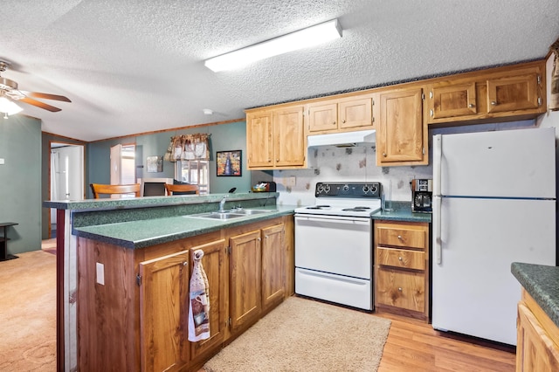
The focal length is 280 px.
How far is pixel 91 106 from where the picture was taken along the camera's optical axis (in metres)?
3.96

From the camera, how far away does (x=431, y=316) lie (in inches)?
93.7

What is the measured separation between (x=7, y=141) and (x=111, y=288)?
498 cm

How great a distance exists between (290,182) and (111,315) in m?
2.58

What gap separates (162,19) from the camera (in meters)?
1.77

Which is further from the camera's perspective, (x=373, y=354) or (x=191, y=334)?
(x=373, y=354)

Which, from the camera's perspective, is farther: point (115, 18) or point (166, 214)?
point (166, 214)

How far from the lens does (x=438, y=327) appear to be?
7.25 feet

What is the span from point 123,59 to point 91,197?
231 inches

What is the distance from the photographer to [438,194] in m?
2.16

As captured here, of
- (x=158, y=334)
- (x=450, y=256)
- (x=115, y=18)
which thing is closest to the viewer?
(x=158, y=334)

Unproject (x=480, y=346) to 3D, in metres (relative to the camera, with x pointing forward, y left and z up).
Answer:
(2.06, -1.50, -1.20)

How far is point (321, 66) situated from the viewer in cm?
241

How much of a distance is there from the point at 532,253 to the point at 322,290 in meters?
1.67

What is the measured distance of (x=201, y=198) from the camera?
2.58 m

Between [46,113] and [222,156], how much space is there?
2.95 meters

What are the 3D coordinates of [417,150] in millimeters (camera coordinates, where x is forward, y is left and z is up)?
(2639, -1313, 338)

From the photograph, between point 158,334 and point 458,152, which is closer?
point 158,334

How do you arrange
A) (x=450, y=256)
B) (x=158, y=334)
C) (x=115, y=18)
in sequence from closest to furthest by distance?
(x=158, y=334) → (x=115, y=18) → (x=450, y=256)

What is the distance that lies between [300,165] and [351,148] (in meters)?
0.64

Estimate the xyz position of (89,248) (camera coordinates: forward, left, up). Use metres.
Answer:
(1.60, 1.10, -0.36)

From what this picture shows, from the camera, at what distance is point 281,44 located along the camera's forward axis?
1.99 meters

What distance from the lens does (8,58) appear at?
244cm
